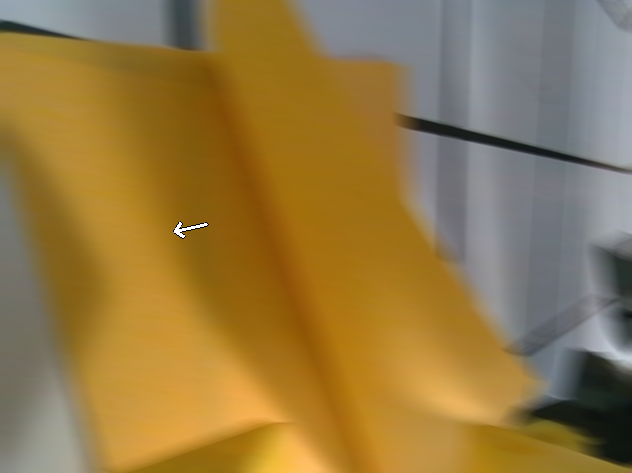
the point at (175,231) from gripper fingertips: 5.8 centimetres
